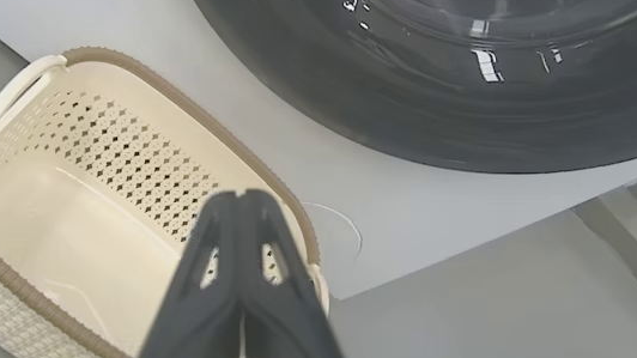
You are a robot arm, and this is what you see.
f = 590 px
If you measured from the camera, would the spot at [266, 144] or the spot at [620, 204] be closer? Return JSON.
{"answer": "spot at [266, 144]"}
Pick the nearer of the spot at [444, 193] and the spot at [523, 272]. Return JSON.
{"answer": "spot at [444, 193]"}
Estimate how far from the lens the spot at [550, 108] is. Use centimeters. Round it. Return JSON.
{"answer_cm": 42}
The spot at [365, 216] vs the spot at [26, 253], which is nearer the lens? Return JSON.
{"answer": "spot at [26, 253]"}
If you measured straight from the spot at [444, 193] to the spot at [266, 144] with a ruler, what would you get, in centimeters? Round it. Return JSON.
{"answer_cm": 16}
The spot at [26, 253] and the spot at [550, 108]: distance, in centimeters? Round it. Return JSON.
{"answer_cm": 42}
